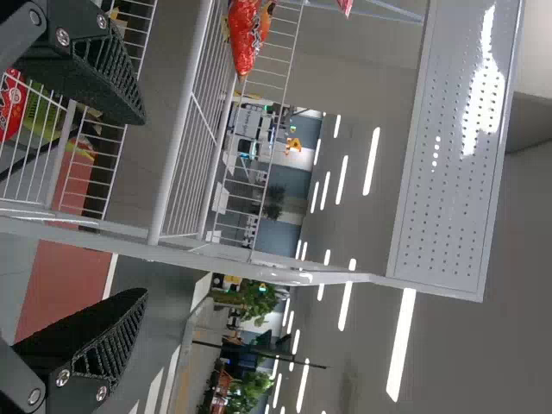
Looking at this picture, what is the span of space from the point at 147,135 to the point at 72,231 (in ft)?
1.384

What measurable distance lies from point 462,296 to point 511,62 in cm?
46.7

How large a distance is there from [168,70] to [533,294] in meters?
2.388

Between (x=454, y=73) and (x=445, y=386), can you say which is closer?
(x=454, y=73)

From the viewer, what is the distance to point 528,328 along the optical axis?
2.072 m

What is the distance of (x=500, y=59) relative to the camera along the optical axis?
66.1 cm

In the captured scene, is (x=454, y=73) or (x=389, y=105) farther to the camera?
(x=389, y=105)

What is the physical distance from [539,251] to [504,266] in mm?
295

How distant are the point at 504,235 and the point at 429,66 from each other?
2.237 metres

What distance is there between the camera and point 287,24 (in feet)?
5.629

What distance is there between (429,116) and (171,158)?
0.501 meters

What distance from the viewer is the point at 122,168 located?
2.070 ft

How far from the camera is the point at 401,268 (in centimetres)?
61.7

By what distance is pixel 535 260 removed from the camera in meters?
2.105

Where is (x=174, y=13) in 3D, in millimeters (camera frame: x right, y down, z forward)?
(-234, -427, 749)

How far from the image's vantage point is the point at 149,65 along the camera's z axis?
2.193 ft

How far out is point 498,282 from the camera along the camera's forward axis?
7.765ft

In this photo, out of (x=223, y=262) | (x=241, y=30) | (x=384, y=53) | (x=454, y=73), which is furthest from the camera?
(x=384, y=53)

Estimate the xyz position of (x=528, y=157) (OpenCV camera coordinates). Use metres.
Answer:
(1.691, -0.325, 2.292)

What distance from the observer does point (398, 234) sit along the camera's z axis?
2.034 ft

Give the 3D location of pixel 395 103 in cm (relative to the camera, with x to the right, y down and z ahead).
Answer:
(71.3, -62.5, 209.0)

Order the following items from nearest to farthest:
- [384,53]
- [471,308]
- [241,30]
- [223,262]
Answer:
[223,262], [241,30], [384,53], [471,308]

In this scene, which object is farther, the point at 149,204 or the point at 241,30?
the point at 149,204
